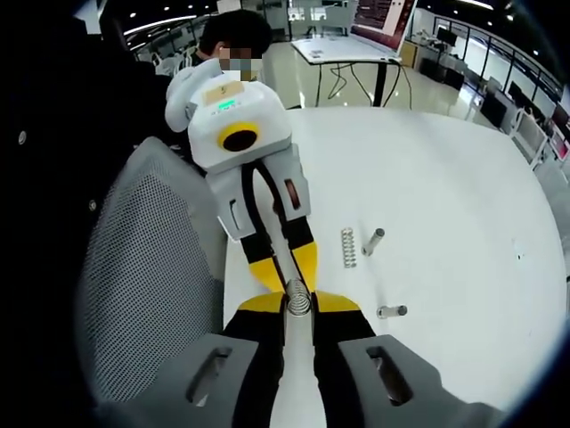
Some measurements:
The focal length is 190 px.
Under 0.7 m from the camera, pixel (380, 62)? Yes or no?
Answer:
yes
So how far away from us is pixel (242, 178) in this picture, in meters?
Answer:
about 0.150 m
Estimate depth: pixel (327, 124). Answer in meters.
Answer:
about 0.401 m
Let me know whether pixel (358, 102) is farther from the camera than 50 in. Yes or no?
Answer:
yes
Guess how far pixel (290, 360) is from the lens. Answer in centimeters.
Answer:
about 17.1 cm
